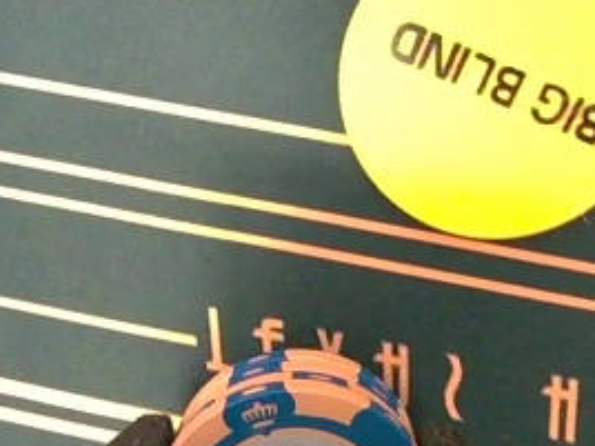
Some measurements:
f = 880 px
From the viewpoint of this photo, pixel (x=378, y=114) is 0.14 meters away.
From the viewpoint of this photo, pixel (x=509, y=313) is 0.15 meters away.
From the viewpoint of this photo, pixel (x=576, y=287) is 0.14 meters away.
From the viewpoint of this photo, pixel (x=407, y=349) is 0.15 meters away.
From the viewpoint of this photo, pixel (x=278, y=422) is 0.12 meters away.
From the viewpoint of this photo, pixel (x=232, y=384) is 0.13 meters away.
